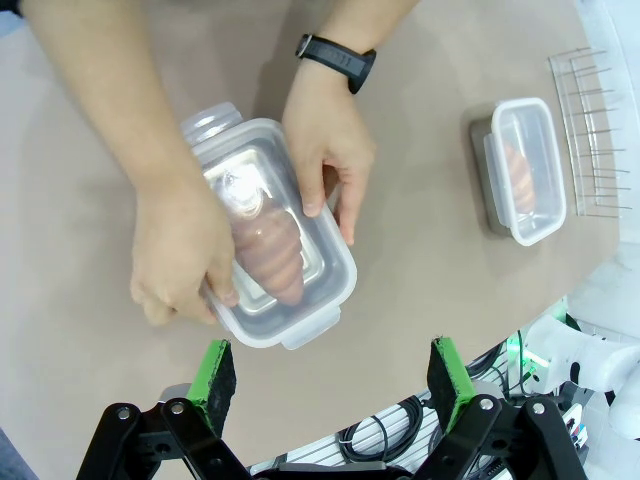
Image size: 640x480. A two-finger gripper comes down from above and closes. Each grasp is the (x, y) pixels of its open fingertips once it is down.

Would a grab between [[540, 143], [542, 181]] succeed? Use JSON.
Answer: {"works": false, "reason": "too_narrow"}

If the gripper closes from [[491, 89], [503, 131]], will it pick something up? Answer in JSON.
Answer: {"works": true}

